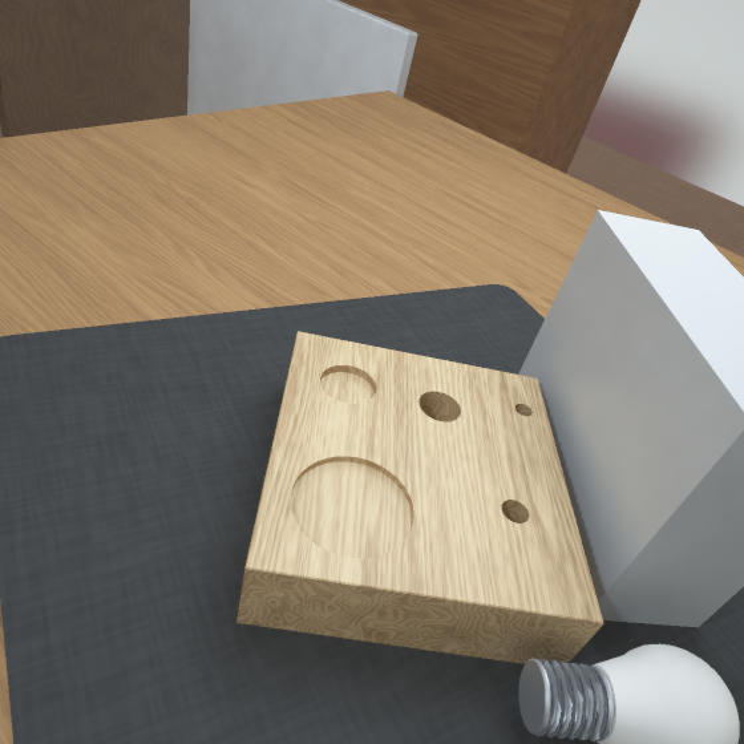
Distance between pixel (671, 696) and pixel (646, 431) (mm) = 99
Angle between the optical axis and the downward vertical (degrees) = 51
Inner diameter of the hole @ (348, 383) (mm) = 29
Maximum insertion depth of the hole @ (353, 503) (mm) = 4
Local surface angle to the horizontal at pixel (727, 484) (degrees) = 90
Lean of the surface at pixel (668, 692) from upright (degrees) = 58
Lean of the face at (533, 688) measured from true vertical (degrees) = 0
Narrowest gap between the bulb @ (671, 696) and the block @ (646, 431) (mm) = 25
